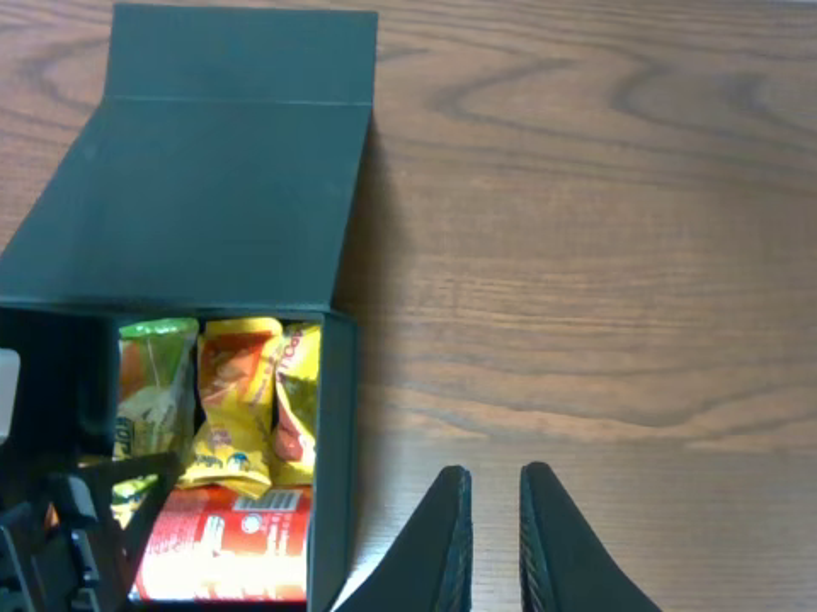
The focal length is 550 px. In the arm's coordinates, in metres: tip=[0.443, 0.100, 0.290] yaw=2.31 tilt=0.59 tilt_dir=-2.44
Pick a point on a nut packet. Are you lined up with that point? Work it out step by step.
Nut packet: pixel (239, 342)
Going straight down, the gripper lands at: (480, 419)
Error right in the image ~ -0.156 m
Error up in the image ~ 0.049 m
Image right, in the arm's axes = (cos(yaw), sin(yaw)) = (cos(2.31), sin(2.31)) = (-0.674, 0.739)
Image up, in the arm's axes = (-sin(yaw), cos(yaw)) = (-0.739, -0.674)
Move = error right * image right + error up * image up = -0.156 * (-0.674, 0.739) + 0.049 * (-0.739, -0.674) = (0.069, -0.148) m
Target = tip + move = (0.443, 0.100) + (0.069, -0.148) = (0.512, -0.048) m
Distance to move = sqrt(0.069**2 + (-0.148)**2) = 0.163 m
Lined up (within 0.02 m)? 0.163 >= 0.02, so no
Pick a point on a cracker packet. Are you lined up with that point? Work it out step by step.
Cracker packet: pixel (155, 413)
Going straight down, the gripper lands at: (480, 419)
Error right in the image ~ -0.203 m
Error up in the image ~ 0.003 m
Image right, in the arm's axes = (cos(yaw), sin(yaw)) = (cos(2.31), sin(2.31)) = (-0.674, 0.739)
Image up, in the arm's axes = (-sin(yaw), cos(yaw)) = (-0.739, -0.674)
Move = error right * image right + error up * image up = -0.203 * (-0.674, 0.739) + 0.003 * (-0.739, -0.674) = (0.135, -0.152) m
Target = tip + move = (0.443, 0.100) + (0.135, -0.152) = (0.578, -0.052) m
Distance to move = sqrt(0.135**2 + (-0.152)**2) = 0.203 m
Lined up (within 0.02 m)? 0.203 >= 0.02, so no
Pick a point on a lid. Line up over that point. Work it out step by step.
Lid: pixel (189, 218)
Going straight down, the gripper lands at: (480, 419)
Error right in the image ~ -0.185 m
Error up in the image ~ 0.125 m
Image right, in the arm's axes = (cos(yaw), sin(yaw)) = (cos(2.31), sin(2.31)) = (-0.674, 0.739)
Image up, in the arm's axes = (-sin(yaw), cos(yaw)) = (-0.739, -0.674)
Move = error right * image right + error up * image up = -0.185 * (-0.674, 0.739) + 0.125 * (-0.739, -0.674) = (0.032, -0.221) m
Target = tip + move = (0.443, 0.100) + (0.032, -0.221) = (0.475, -0.121) m
Distance to move = sqrt(0.032**2 + (-0.221)**2) = 0.223 m
Lined up before the move (within 0.02 m)? 0.223 >= 0.02, so no
